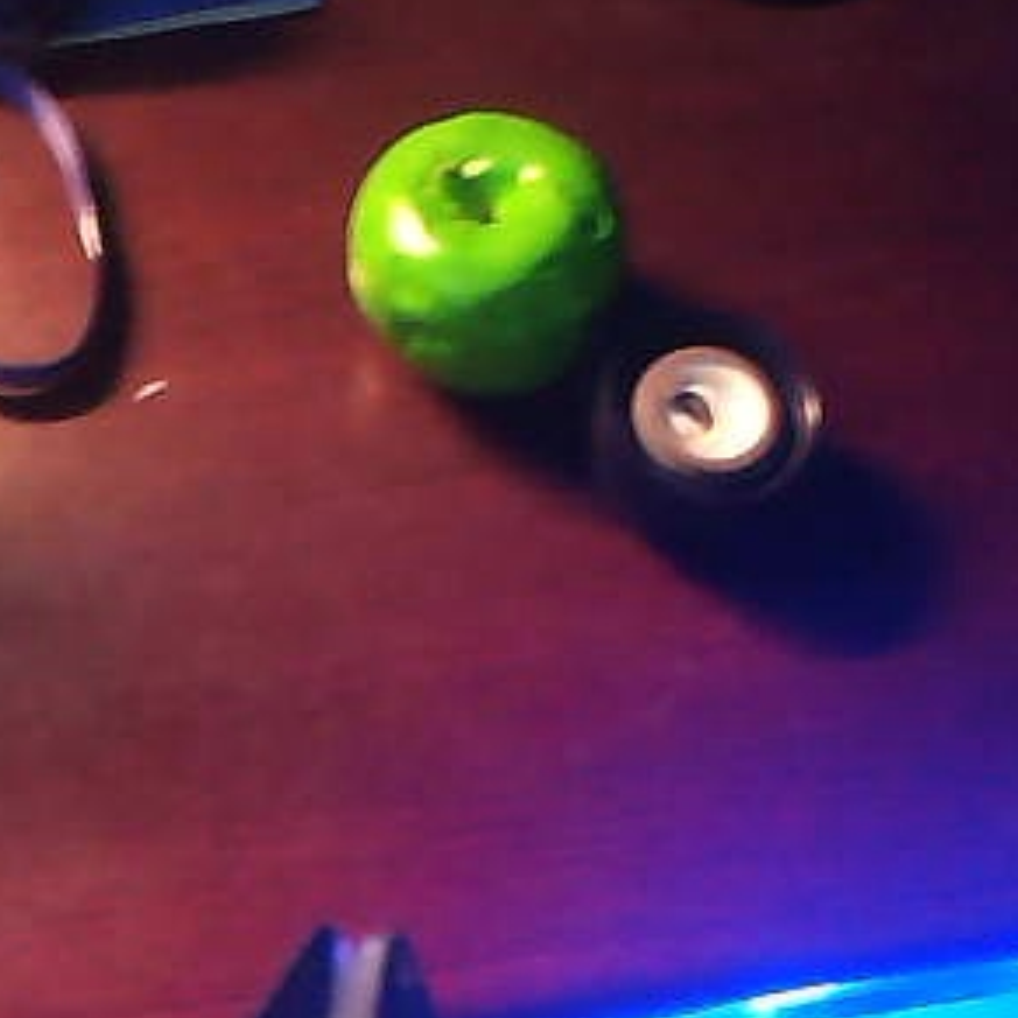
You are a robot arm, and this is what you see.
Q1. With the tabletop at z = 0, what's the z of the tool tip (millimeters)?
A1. 321 mm

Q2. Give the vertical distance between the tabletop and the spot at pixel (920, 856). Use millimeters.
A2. 0 mm

